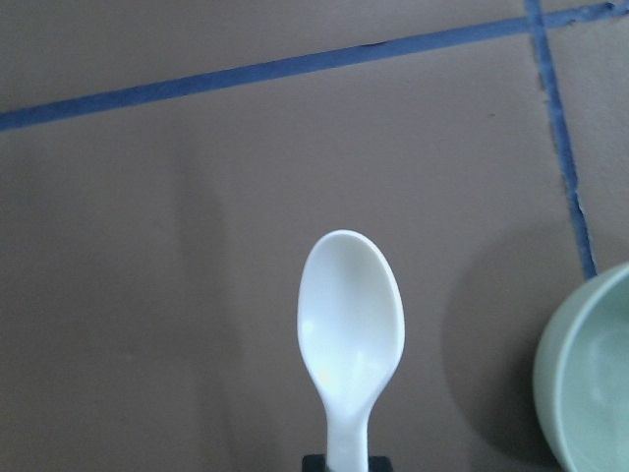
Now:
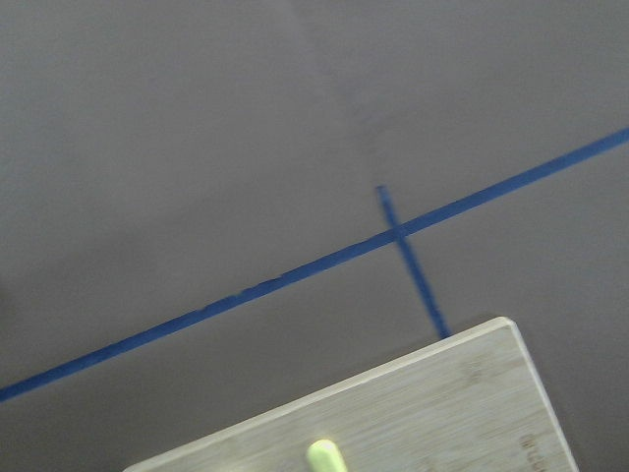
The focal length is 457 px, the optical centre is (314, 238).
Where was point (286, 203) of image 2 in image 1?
out of view
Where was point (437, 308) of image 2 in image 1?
out of view
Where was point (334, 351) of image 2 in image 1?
out of view
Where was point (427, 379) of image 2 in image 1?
out of view
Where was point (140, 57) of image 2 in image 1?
out of view
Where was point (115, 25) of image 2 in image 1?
out of view
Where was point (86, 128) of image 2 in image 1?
out of view
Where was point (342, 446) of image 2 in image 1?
out of view
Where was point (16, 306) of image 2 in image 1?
out of view
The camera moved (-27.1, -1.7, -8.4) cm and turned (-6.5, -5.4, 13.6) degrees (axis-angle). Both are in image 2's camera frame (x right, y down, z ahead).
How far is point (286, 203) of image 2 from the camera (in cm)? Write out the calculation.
Same point in image 1: out of view, so can't triangulate
Estimated depth: about 34.1 cm
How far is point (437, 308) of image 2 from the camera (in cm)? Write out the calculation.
Same point in image 1: out of view, so can't triangulate
Estimated depth: about 34.2 cm
